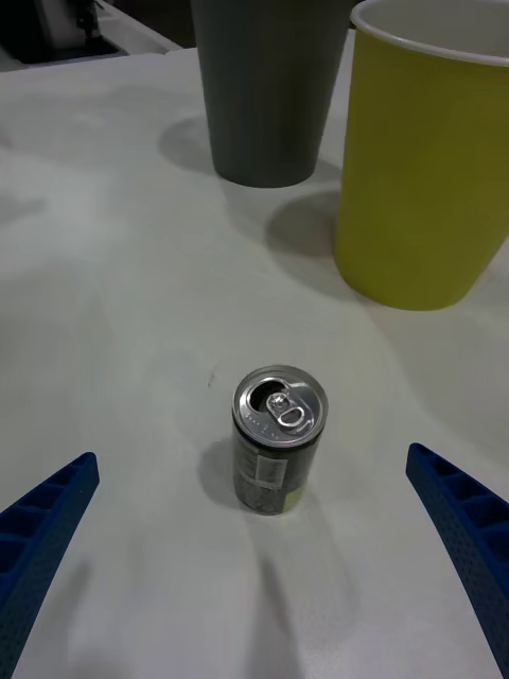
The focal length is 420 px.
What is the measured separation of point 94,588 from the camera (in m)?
0.252

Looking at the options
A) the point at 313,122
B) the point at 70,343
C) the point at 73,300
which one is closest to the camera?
the point at 70,343

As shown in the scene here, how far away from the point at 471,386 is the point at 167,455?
0.876ft

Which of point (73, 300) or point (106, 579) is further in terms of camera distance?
point (73, 300)

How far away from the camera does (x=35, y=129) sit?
0.675 metres

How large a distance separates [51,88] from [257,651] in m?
0.960

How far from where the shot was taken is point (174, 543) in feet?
0.890

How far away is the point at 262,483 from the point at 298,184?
46.3cm

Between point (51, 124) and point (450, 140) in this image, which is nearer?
point (450, 140)

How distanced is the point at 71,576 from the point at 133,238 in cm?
35.7

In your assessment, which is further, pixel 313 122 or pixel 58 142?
pixel 58 142

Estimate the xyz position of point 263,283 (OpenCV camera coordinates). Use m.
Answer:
(0.014, -0.063, 0.446)

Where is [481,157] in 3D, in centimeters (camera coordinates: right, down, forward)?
(16.3, -13.0, 29.0)

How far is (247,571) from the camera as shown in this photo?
0.860 feet

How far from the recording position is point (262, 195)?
56.4 centimetres

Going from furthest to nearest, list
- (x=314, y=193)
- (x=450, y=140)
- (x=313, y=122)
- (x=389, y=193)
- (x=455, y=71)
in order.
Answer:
1. (x=314, y=193)
2. (x=313, y=122)
3. (x=389, y=193)
4. (x=450, y=140)
5. (x=455, y=71)

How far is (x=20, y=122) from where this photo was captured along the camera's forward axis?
0.695 meters

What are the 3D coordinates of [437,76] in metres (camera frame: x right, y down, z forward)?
(0.119, -0.169, 0.262)

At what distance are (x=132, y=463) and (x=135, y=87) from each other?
2.619 feet

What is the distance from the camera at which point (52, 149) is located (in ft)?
2.082

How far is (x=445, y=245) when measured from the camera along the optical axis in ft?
1.173

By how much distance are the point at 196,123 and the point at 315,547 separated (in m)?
0.690

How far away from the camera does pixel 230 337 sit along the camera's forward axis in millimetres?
393
